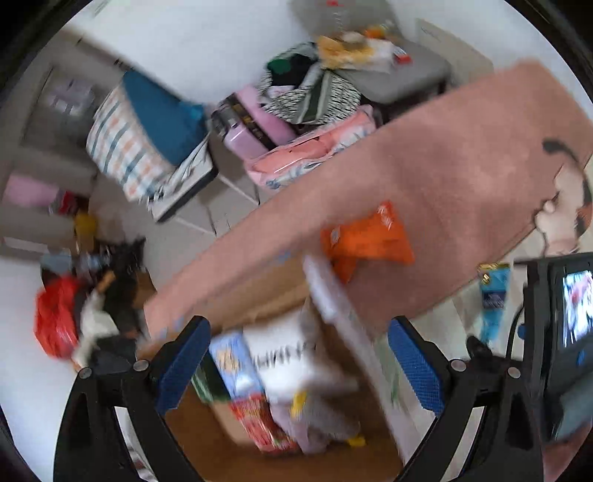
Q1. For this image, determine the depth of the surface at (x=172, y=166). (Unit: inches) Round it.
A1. About 32 inches.

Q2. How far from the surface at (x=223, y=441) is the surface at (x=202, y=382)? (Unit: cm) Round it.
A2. About 16 centimeters.

